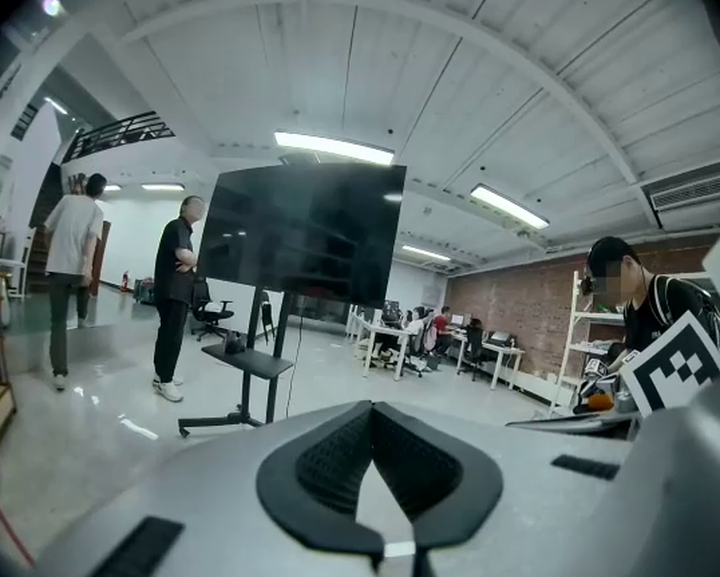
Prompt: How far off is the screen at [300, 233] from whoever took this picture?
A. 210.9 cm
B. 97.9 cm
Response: B

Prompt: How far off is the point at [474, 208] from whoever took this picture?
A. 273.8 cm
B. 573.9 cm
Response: A

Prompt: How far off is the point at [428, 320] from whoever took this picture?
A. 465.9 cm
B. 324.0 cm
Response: B

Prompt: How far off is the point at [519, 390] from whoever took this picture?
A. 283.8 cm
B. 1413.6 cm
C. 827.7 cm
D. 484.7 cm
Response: A

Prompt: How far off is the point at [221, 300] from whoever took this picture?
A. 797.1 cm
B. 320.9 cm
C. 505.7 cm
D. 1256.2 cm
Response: B

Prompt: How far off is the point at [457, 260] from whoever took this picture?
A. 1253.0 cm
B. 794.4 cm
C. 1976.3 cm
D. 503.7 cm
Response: D

